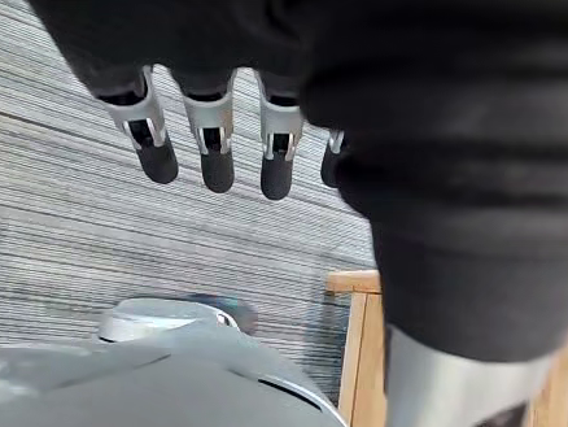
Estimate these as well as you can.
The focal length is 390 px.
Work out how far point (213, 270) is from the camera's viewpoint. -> 59.4 cm.
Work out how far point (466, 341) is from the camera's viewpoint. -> 6.0 cm.
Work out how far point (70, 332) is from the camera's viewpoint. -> 50.3 cm.
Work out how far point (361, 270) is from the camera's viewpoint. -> 66.1 cm.
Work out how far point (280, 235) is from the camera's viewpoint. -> 65.4 cm.
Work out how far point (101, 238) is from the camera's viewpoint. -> 53.5 cm.
